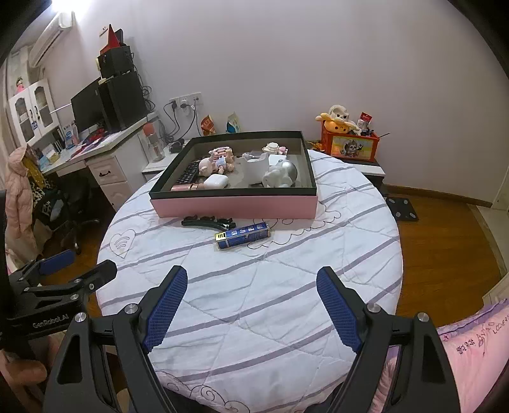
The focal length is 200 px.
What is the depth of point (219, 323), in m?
0.202
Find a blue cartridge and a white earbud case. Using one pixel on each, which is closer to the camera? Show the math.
Blue cartridge: pixel (243, 235), depth ≈ 27.8 cm
White earbud case: pixel (215, 182), depth ≈ 36.3 cm
Compare the depths: 27.8 < 36.3
Closer: blue cartridge
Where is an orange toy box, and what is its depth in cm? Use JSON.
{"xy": [350, 143], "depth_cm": 93.6}
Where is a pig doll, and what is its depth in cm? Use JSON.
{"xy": [216, 164], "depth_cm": 40.4}
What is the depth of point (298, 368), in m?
0.155
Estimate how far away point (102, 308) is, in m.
0.219
